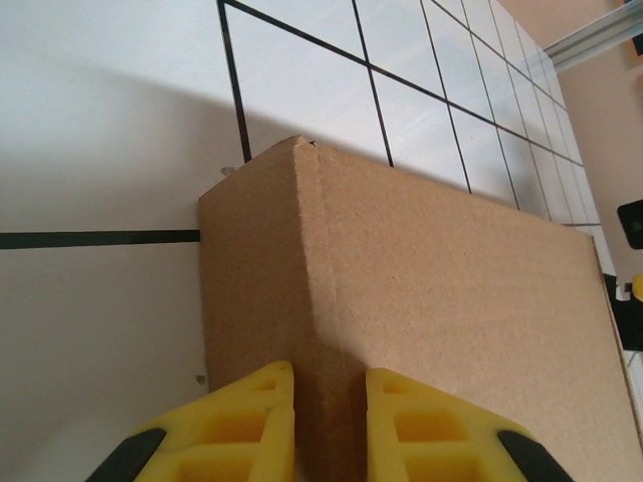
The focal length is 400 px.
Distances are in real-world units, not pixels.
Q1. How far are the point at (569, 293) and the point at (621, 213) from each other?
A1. About 18.0 cm.

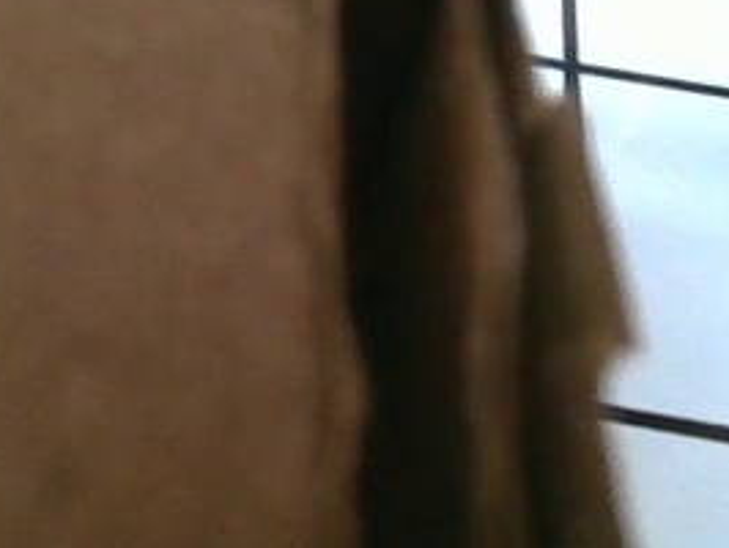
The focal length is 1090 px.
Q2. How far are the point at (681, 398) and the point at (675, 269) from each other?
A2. About 3.3 cm.

